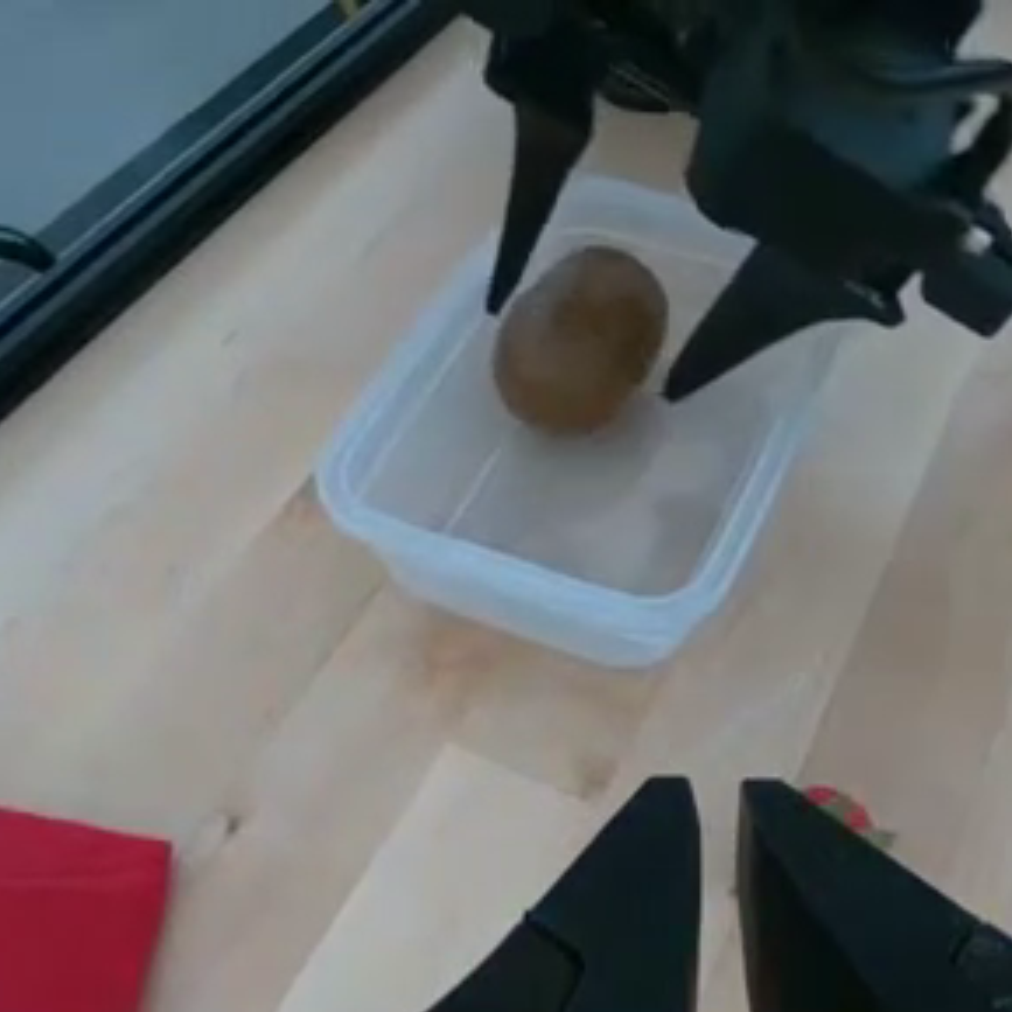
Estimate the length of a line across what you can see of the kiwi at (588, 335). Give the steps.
Physical span ≈ 6.2 cm
Endpoints: (513, 411), (649, 275)
Span in pixels = √((649 - 513)² + (411 - 275)²) = 192 px
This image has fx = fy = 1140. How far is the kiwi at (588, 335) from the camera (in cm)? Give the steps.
Depth = focal length × physical span / span in pixels = 1140 × 6.2 / 192 = 36.8 cm
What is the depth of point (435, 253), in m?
0.448
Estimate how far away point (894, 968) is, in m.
0.068
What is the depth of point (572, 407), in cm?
36.4
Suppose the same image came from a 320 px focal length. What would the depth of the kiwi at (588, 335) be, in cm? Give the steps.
Depth = focal length × physical span / span in pixels = 320 × 6.2 / 192 = 10.3 cm
